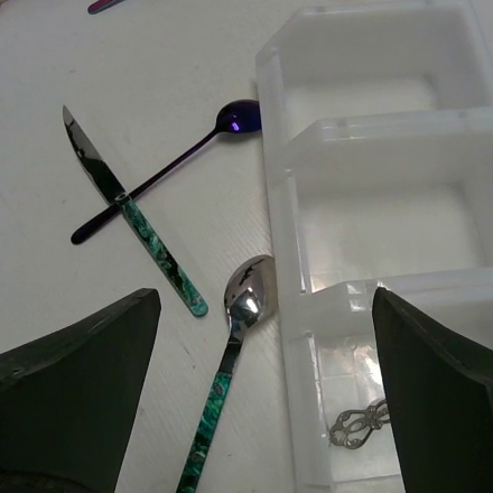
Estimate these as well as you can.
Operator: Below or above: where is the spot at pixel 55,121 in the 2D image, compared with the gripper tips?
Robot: Above.
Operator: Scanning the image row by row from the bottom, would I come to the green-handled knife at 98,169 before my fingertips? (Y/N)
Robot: N.
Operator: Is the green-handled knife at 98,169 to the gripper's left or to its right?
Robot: Left.
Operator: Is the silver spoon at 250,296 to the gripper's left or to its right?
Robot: Left.
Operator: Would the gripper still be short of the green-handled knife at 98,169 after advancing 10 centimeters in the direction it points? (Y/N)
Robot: Y.
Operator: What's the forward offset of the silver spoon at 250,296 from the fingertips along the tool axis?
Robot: Roughly 106 millimeters.
